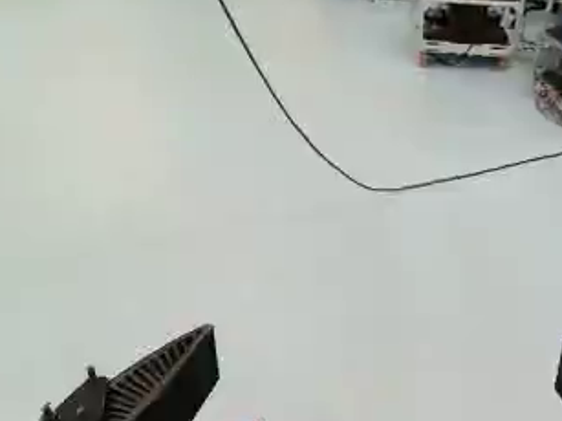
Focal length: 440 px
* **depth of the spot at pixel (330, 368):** 1.12 metres
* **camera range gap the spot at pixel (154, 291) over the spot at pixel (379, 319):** 0.22 metres
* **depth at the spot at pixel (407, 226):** 1.50 metres
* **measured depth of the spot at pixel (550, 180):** 1.61 metres
